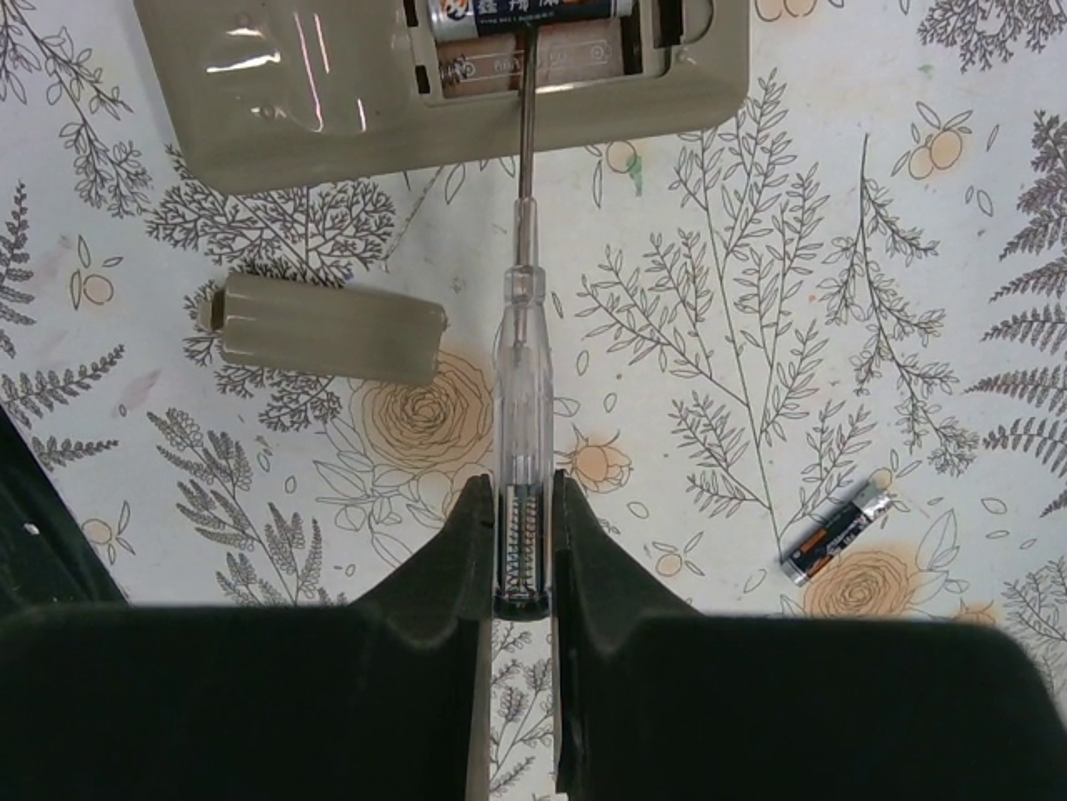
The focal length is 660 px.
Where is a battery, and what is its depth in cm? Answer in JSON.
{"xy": [872, 501], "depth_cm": 22.2}
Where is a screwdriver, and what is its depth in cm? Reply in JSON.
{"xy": [524, 357], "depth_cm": 13.1}
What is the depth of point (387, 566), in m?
0.208
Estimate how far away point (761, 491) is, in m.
0.216
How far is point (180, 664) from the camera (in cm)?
3.2
